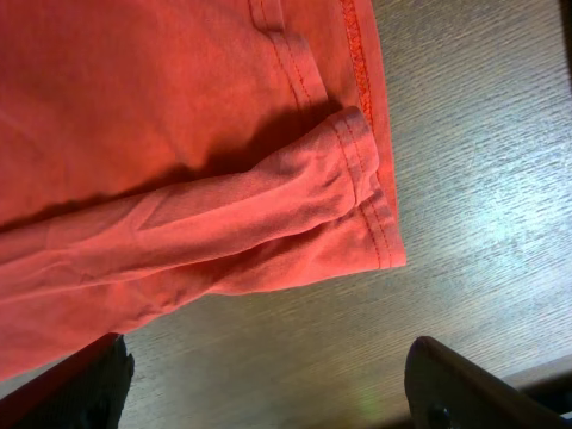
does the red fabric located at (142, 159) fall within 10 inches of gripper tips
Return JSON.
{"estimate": true}
